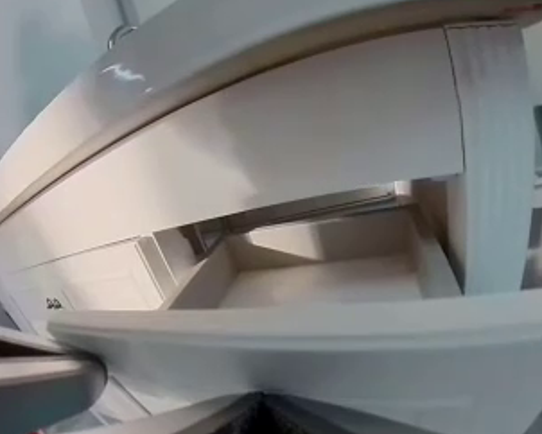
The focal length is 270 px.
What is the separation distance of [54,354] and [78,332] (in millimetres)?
23

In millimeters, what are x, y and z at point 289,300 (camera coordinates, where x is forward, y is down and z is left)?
(281, 90, -20)

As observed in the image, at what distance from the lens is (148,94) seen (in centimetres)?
15.0

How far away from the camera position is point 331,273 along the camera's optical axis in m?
0.30

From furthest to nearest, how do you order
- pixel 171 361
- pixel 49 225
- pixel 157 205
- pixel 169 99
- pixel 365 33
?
pixel 49 225 > pixel 157 205 > pixel 169 99 > pixel 365 33 > pixel 171 361

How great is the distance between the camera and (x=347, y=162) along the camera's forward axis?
0.542 feet

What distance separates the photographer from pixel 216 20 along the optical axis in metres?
0.12

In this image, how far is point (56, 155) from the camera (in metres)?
0.19

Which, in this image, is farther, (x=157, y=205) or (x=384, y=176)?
(x=157, y=205)

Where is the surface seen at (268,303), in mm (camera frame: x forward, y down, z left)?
(286, 95, 3)

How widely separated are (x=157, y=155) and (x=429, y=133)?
0.19 m

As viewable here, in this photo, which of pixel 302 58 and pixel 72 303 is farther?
pixel 72 303

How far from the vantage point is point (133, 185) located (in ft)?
0.72

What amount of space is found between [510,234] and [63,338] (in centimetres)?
29.2

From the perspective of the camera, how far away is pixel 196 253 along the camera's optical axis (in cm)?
32.6

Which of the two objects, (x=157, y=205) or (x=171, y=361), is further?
(x=157, y=205)

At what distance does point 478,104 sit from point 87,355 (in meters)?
0.26

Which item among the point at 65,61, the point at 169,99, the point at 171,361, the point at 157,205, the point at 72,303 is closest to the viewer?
the point at 171,361

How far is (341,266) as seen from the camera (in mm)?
304

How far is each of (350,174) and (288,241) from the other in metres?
0.17

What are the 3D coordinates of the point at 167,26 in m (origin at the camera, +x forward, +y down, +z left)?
(0.130, -0.104, 0.054)

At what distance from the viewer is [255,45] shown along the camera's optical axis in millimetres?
125

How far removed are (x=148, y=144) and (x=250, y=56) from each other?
0.11m
